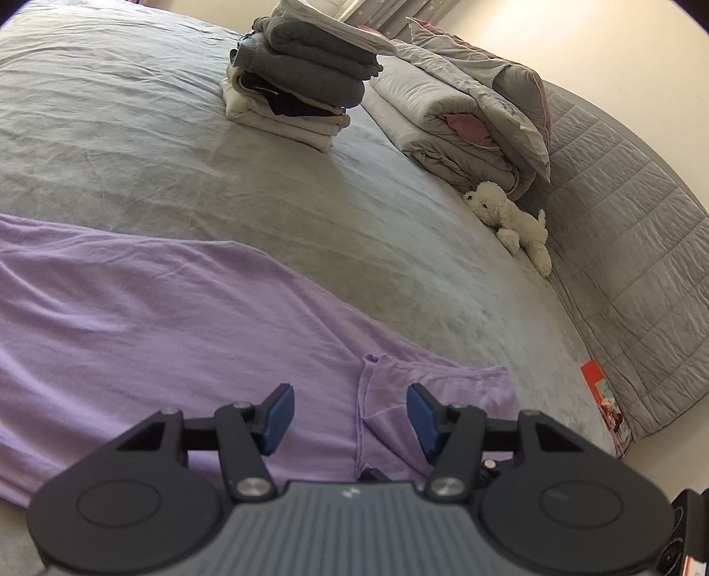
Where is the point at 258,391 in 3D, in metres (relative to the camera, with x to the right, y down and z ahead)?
(-0.047, 0.041, 0.164)

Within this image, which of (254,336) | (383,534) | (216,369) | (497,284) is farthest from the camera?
(497,284)

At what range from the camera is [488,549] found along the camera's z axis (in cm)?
4.1

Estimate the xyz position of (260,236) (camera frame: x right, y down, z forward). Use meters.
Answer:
(-0.071, -0.061, 0.254)

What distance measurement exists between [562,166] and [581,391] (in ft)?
2.751

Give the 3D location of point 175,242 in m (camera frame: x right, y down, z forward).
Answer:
(-0.110, -0.044, 0.186)

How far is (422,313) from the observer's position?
0.325 metres

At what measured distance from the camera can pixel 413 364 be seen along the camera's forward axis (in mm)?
249

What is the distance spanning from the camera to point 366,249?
33.8cm

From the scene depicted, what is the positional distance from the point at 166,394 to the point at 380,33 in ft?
8.671

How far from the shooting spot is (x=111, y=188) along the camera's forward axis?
0.608 ft

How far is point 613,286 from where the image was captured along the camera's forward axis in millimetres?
730

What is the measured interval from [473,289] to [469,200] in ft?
1.447

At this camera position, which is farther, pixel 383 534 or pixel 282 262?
pixel 282 262

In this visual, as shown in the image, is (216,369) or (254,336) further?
(254,336)

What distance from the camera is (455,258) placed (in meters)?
0.512

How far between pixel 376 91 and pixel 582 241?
817mm

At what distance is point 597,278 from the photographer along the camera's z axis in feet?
2.531

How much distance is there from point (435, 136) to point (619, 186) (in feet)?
2.172

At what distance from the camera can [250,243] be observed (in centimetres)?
24.2

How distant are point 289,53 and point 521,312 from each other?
0.568 meters

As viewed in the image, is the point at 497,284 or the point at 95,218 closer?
the point at 95,218

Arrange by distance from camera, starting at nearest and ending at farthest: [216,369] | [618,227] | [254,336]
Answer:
[216,369]
[254,336]
[618,227]
